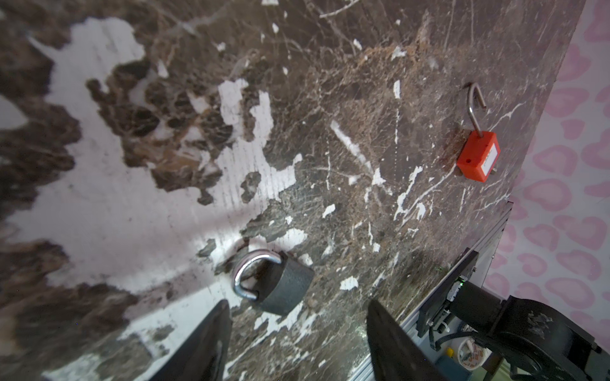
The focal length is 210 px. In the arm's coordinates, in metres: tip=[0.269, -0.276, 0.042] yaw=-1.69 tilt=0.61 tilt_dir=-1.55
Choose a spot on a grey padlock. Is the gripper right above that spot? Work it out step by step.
Grey padlock: at (276, 294)
Where the gripper would land: (260, 267)
Error right in the picture ≈ 0.003 m
Error up in the picture ≈ -0.012 m
Picture right, in the arm's axes = (cos(yaw), sin(yaw)) = (cos(-1.69), sin(-1.69)) = (-0.119, -0.993)
Picture up, in the arm's axes = (-sin(yaw), cos(yaw)) = (0.993, -0.119)
Move = error right × picture right + error up × picture up = 0.003 × (-0.119, -0.993) + (-0.012) × (0.993, -0.119) = (-0.012, -0.002) m
New position = tip + move = (0.269, -0.276) + (-0.012, -0.002) = (0.257, -0.278) m
Length of the move = √((-0.012)² + (-0.002)²) = 0.012 m
Lined up (within 0.02 m)? 0.012 < 0.02, so yes
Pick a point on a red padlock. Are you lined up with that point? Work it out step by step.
Red padlock: at (479, 154)
Where the gripper would land: (260, 267)
Error right in the picture ≈ 0.241 m
Error up in the picture ≈ 0.033 m
Picture right, in the arm's axes = (cos(yaw), sin(yaw)) = (cos(-1.69), sin(-1.69)) = (-0.119, -0.993)
Picture up, in the arm's axes = (-sin(yaw), cos(yaw)) = (0.993, -0.119)
Move = error right × picture right + error up × picture up = 0.241 × (-0.119, -0.993) + 0.033 × (0.993, -0.119) = (0.004, -0.243) m
New position = tip + move = (0.269, -0.276) + (0.004, -0.243) = (0.273, -0.519) m
Length of the move = √(0.004² + (-0.243)²) = 0.243 m
Lined up (within 0.02 m)? 0.243 ≥ 0.02, so no
